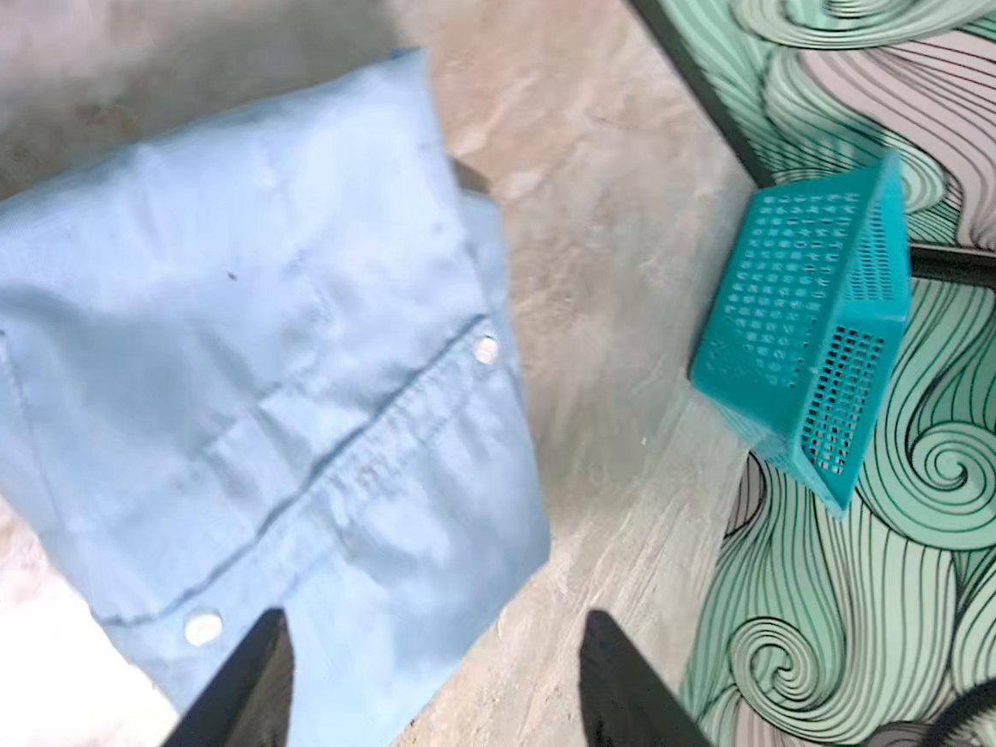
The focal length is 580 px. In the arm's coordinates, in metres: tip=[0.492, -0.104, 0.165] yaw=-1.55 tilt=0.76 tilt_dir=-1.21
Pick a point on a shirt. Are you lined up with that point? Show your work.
Shirt: pixel (228, 347)
Spot straight below the gripper: (166, 406)
Error right in the picture ≈ 0.023 m
Error up in the picture ≈ 0.012 m
Picture right, in the arm's axes = (cos(yaw), sin(yaw)) = (cos(-1.55), sin(-1.55)) = (0.021, -1.000)
Picture up, in the arm's axes = (-sin(yaw), cos(yaw)) = (1.000, 0.021)
Move = error right * picture right + error up * picture up = 0.023 * (0.021, -1.000) + 0.012 * (1.000, 0.021) = (0.012, -0.023) m
New position = tip + move = (0.492, -0.104) + (0.012, -0.023) = (0.504, -0.127) m
Distance to move = sqrt(0.012^2 + (-0.023)^2) = 0.026 m
Lined up (within 0.02 m)? 0.026 >= 0.02, so no
